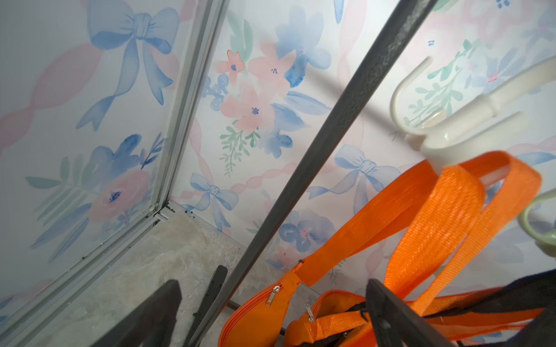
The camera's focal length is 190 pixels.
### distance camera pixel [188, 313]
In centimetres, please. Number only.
39.1

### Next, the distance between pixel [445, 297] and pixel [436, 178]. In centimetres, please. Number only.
17.9

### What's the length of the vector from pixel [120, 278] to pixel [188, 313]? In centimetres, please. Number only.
14.8

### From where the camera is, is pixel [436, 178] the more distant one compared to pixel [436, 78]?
No.

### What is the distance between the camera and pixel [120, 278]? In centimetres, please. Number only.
37.7

